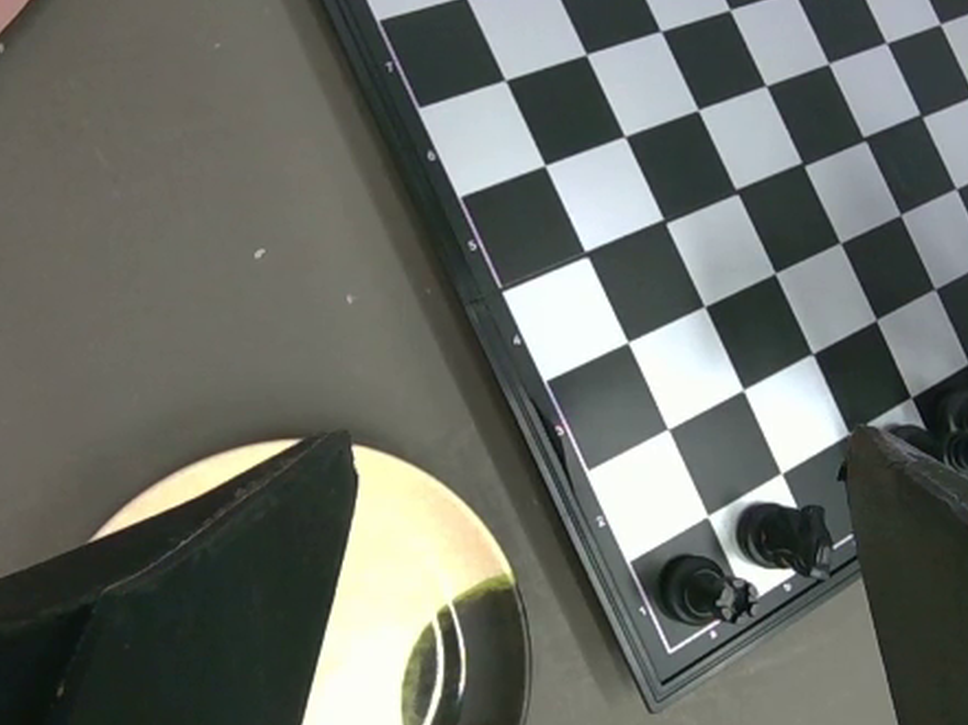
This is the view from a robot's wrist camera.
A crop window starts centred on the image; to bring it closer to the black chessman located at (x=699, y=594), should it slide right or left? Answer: right
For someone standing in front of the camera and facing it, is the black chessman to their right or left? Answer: left
